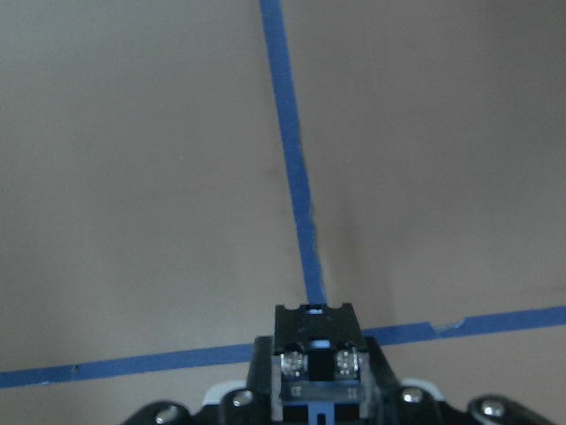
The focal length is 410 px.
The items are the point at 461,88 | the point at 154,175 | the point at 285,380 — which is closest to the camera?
the point at 285,380

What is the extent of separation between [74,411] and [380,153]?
220mm

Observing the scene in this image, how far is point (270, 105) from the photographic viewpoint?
199mm

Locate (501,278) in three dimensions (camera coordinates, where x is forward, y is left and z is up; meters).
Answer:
(0.199, -0.106, -0.032)

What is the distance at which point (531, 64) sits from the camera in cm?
18.6

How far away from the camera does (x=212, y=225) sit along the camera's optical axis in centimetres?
21.0

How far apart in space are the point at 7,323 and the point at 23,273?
0.104ft

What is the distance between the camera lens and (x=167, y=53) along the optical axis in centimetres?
20.1

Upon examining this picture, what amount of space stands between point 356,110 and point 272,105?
0.040 meters

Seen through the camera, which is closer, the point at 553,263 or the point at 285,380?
the point at 285,380

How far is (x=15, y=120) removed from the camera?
21.3cm

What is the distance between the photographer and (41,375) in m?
0.232

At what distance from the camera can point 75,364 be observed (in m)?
0.229

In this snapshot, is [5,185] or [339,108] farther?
[5,185]

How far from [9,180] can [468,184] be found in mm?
234

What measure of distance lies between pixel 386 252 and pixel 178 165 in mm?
113

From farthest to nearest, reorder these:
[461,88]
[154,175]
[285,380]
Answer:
1. [154,175]
2. [461,88]
3. [285,380]

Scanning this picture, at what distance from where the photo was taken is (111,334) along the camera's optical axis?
224 mm

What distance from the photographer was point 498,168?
19.3cm

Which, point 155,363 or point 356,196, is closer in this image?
point 356,196

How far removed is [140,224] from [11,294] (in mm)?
87

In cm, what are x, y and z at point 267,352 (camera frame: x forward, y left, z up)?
(14.4, 0.6, -4.9)

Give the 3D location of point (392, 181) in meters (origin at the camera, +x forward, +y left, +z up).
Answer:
(0.198, -0.053, 0.015)
